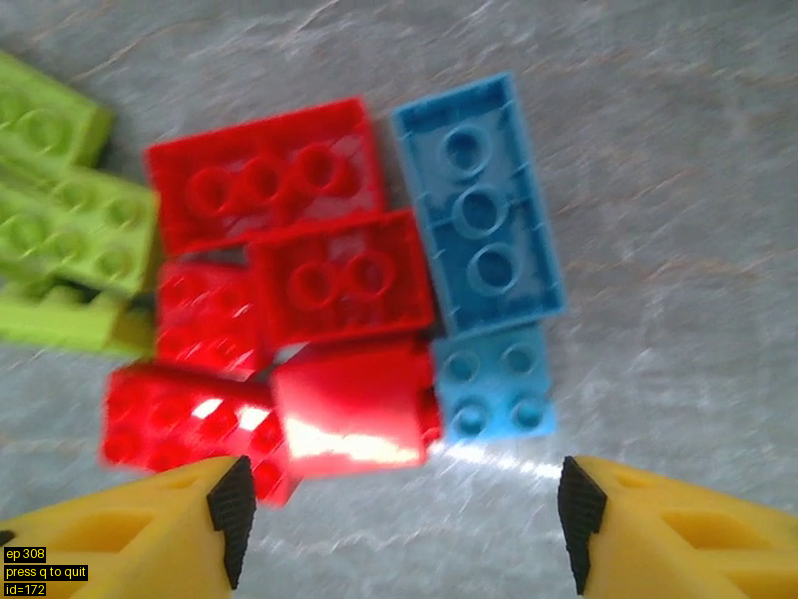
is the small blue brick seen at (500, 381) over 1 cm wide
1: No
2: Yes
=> 2
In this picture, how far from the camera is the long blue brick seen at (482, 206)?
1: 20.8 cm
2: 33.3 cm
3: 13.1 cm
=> 3
